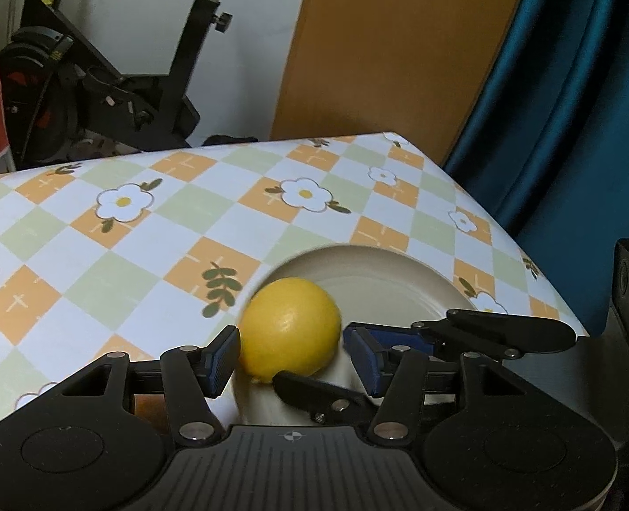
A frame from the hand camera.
**How far does the camera sit from pixel <182, 269>? Round it.**
9 inches

**How far does the camera sit from pixel <468, 191>? Round it.**
23 inches

**How far does the camera sit from pixel <350, 137>? Round it.**
19 inches

**How far does the camera sit from pixel <383, 126>? Round it.**
20 inches

